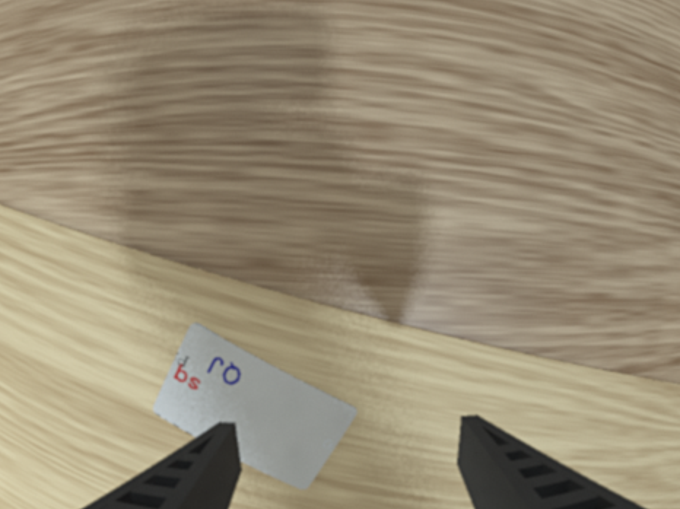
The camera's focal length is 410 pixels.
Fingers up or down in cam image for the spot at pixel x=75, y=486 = down
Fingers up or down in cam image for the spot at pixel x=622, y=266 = up
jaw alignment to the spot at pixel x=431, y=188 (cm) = 4 right, then 8 up
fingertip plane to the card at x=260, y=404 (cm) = 7
